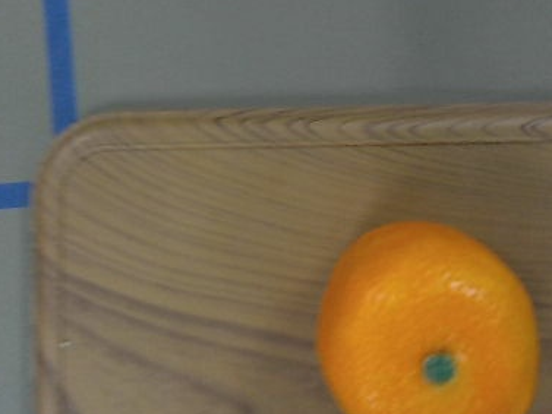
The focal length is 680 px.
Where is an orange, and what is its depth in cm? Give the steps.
Location: (428, 343)
Edges: (318, 340), (538, 340)
Span in pixels = 538 - 318 = 220 px
Real span: about 6.8 cm
Distance from the camera = focal length * real span / span in pixels = 680 * 6.8 / 220 = 21.0 cm
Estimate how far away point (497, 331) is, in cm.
20.5
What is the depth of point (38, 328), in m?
0.259
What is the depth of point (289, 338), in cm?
25.5
